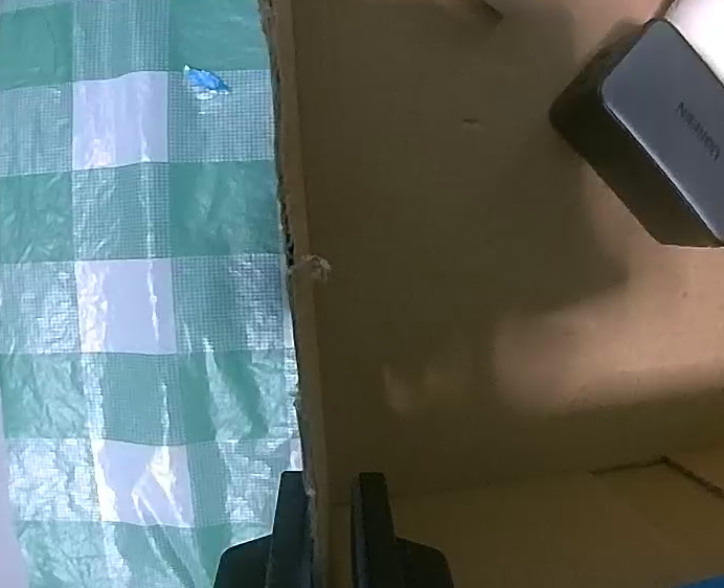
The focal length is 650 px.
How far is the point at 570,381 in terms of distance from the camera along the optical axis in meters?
0.210

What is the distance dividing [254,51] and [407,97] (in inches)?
1.99

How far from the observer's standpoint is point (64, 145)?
188 millimetres

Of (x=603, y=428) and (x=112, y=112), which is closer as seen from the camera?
(x=112, y=112)

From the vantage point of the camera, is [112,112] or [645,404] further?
[645,404]

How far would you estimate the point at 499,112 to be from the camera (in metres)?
0.200

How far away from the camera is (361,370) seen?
0.201 meters

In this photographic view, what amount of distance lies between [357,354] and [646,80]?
12.2 cm

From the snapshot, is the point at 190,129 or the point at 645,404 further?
the point at 645,404

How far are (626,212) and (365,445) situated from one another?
4.66 inches

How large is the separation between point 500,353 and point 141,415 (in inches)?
4.67

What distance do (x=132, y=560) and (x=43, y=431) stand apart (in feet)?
0.178

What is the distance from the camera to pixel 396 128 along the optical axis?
197 mm

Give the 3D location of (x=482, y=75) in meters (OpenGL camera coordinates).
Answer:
(0.040, 0.071, -0.199)

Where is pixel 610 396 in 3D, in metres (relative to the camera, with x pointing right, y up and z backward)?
(0.088, -0.035, -0.212)

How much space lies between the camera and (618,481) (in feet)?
0.658

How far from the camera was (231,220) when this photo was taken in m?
0.195

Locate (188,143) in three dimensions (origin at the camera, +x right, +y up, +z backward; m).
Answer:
(-0.054, 0.047, -0.191)

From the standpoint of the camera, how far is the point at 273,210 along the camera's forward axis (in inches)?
7.73

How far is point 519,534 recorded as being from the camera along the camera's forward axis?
172mm

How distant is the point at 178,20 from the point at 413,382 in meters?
0.140
